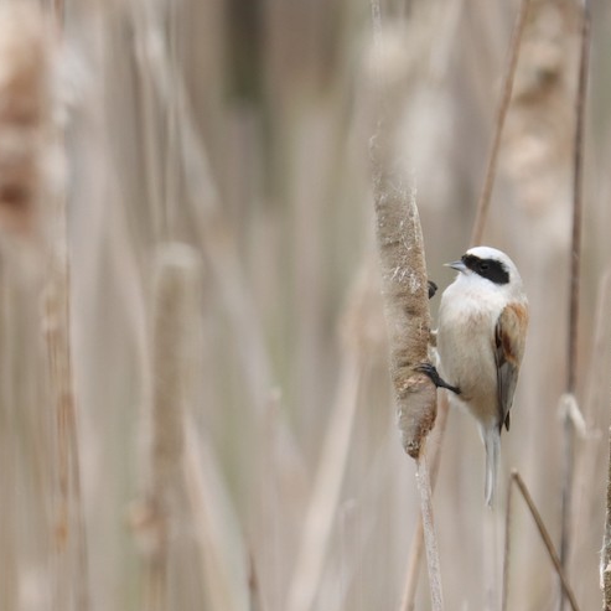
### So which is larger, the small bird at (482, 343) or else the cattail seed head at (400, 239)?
the cattail seed head

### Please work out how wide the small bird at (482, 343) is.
1.6 inches

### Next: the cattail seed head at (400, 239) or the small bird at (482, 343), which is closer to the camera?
the cattail seed head

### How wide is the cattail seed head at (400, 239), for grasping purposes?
0.7 inches

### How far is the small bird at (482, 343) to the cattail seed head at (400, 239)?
5.6 inches

